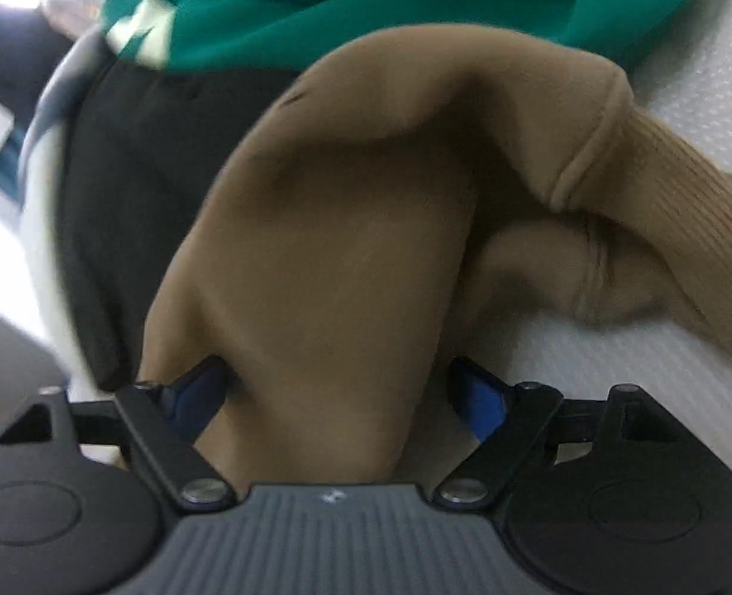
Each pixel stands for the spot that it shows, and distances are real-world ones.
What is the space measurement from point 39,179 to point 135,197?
0.366 ft

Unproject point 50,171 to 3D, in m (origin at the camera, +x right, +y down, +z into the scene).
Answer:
(-0.209, -0.081, 0.232)

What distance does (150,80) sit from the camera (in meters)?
0.192

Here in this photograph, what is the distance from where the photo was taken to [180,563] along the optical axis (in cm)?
4.5

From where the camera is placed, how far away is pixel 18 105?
0.895 m

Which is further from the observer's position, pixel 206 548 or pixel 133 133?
pixel 133 133

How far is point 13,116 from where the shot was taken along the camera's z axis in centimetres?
92.2

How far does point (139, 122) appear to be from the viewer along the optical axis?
19.4 centimetres

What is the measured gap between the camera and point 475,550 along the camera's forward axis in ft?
0.167

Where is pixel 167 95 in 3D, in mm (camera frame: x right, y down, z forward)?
(-97, -99, 187)

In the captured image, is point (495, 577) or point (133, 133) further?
point (133, 133)

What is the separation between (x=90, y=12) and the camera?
3.373ft

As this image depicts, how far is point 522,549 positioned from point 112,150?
0.812 ft

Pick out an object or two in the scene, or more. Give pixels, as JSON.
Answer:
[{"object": "ribbed cuff", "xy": [716, 247]}, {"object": "hoodie sleeve", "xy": [341, 223]}]

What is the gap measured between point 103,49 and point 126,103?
2.96 inches

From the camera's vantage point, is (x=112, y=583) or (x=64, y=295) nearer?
(x=112, y=583)

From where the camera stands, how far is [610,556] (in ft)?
0.146

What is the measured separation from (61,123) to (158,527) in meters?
0.292
